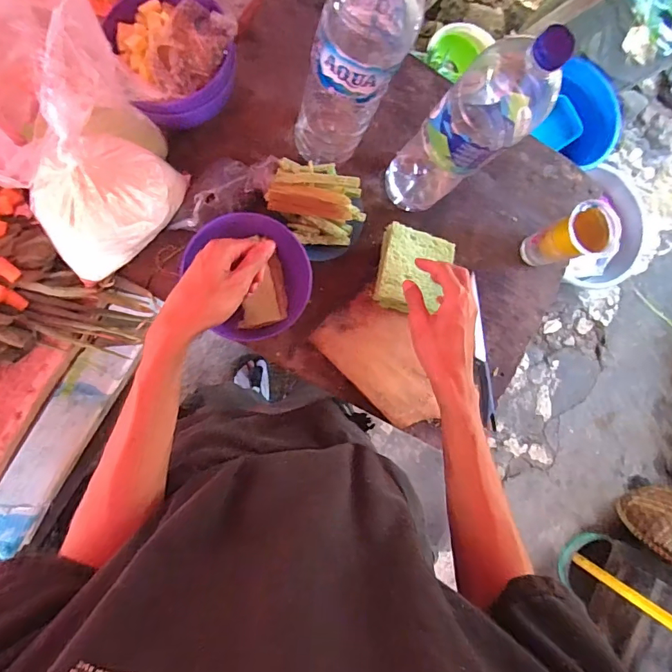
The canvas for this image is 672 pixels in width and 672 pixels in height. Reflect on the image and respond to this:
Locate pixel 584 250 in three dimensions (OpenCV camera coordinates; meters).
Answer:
(0.317, -0.110, 0.566)

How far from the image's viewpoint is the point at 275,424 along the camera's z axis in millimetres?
514

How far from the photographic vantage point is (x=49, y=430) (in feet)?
3.315

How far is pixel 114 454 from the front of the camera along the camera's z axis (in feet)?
1.233

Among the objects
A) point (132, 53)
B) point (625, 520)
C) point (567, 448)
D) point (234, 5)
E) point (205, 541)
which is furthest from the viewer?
point (567, 448)

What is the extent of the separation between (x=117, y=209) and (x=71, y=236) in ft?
0.183

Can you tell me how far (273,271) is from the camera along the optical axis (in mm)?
572

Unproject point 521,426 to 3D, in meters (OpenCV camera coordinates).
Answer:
(0.664, 0.325, 1.594)

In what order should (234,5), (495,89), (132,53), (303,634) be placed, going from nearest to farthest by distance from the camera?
(303,634) → (495,89) → (132,53) → (234,5)

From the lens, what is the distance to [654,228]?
1.759 metres

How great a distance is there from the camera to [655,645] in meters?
1.207

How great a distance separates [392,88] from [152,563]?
26.61 inches

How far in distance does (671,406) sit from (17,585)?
6.927 ft

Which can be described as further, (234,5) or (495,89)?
(234,5)

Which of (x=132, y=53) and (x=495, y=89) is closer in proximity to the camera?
(x=495, y=89)

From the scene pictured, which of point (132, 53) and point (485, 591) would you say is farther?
point (132, 53)

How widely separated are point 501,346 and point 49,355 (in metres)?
0.625

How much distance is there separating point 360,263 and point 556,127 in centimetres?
120.2

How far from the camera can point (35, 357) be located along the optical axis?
0.546m

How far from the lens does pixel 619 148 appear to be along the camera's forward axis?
173.9cm

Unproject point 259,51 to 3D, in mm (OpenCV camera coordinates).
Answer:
(-108, -403, 629)

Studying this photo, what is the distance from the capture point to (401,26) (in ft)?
1.260

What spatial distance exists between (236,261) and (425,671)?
0.366 m
